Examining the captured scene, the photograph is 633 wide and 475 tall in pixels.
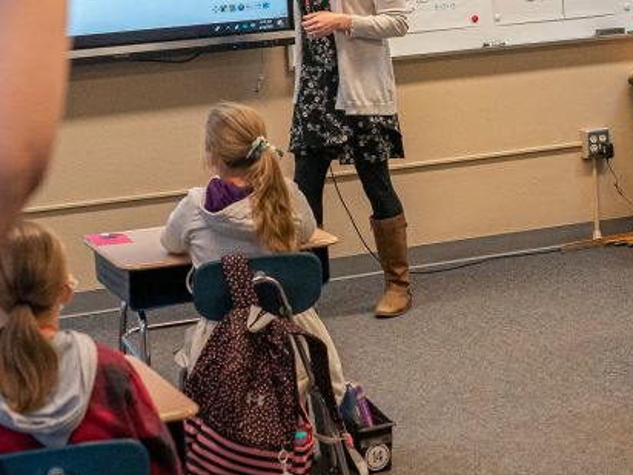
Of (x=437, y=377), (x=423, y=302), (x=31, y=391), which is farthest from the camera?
(x=423, y=302)

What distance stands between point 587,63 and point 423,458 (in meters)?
2.92

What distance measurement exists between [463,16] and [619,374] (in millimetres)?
2027

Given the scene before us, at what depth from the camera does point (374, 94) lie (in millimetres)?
5338

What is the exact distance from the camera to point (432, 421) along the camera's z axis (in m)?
4.30

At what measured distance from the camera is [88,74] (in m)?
5.51

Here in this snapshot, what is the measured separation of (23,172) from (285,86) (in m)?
5.10

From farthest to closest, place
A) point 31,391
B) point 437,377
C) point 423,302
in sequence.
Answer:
point 423,302
point 437,377
point 31,391

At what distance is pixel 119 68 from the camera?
18.1ft

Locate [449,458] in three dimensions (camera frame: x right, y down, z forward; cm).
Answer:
(37, 62, 400)

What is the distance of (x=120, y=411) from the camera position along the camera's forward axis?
2439mm

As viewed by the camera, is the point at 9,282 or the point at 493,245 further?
the point at 493,245

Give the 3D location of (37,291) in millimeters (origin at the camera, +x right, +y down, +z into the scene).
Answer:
(-492, 95, 2420)

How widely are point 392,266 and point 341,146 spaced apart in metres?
0.55

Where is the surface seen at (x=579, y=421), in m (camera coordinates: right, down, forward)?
(0.78, 0.55, 4.23)

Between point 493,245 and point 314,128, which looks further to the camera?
point 493,245

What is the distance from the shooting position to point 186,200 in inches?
150

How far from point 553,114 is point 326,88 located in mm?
1466

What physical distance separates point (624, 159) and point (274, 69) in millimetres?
1809

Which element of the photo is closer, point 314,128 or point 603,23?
point 314,128

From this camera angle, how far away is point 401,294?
18.2 ft

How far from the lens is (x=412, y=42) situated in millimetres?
5994
